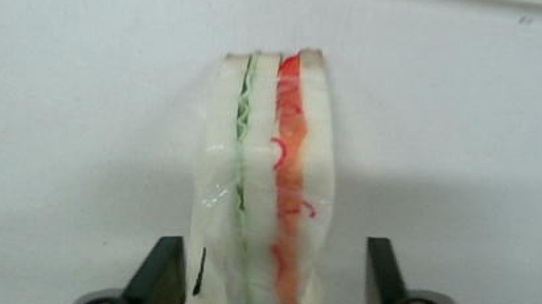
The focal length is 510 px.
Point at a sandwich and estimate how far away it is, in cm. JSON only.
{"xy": [272, 194], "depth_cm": 17.8}
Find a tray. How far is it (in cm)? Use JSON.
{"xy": [48, 64], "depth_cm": 22.8}
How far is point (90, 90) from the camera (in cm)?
23.1
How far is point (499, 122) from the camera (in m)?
0.256
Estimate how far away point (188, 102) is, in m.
0.236
